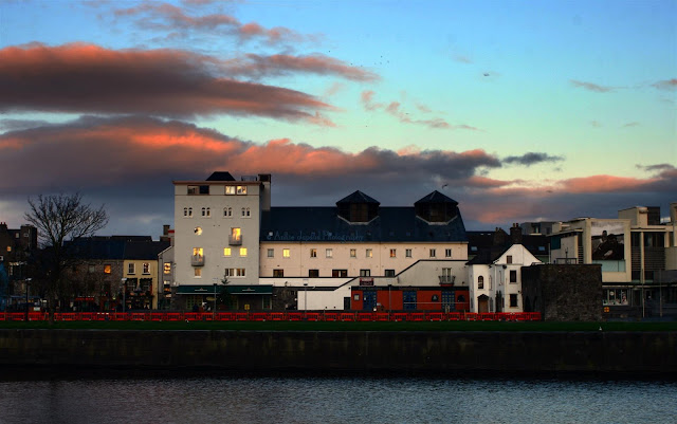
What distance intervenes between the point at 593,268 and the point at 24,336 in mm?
46385

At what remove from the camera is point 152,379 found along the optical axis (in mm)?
54688

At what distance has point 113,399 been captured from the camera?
48000 millimetres

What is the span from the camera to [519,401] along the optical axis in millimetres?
47531

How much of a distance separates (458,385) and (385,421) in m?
10.2

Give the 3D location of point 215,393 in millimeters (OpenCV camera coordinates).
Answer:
(-7035, 10387, 49562)

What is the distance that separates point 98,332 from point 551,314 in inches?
1476

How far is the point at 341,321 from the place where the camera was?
228 feet

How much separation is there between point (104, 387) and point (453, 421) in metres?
21.5

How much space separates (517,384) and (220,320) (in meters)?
27.7

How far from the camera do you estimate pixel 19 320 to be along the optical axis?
234 ft

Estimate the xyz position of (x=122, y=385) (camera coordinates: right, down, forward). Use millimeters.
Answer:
(-13050, 10466, 52375)

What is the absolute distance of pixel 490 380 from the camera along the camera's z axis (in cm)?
5394

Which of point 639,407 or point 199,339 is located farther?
point 199,339

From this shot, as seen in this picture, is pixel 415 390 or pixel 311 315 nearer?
pixel 415 390

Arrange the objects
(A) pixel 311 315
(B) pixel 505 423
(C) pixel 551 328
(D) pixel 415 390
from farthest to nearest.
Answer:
(A) pixel 311 315
(C) pixel 551 328
(D) pixel 415 390
(B) pixel 505 423

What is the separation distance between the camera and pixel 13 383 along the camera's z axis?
175 ft

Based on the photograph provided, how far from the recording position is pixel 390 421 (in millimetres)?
43188

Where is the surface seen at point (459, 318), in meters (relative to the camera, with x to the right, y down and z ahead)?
(10.18, 8.98, 73.00)

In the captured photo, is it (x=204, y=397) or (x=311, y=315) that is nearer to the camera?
(x=204, y=397)

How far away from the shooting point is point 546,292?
74500 millimetres

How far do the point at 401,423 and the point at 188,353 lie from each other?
19.6 meters

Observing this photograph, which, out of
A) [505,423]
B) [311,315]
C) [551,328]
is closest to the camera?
[505,423]
